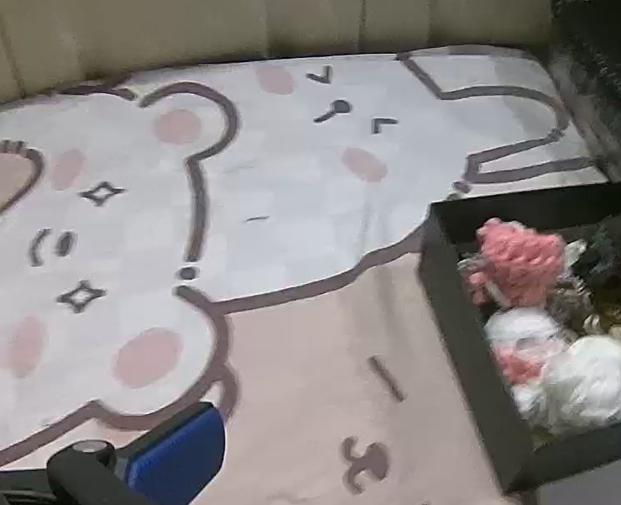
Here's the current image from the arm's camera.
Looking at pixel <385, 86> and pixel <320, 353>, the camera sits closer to pixel <320, 353>.
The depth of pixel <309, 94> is 22.4 inches.
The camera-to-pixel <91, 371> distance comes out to 15.8 inches.
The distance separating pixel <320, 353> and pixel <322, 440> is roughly 2.4 inches.
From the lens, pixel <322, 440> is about 14.3 inches away.
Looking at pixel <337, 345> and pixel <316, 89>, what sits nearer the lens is pixel <337, 345>.
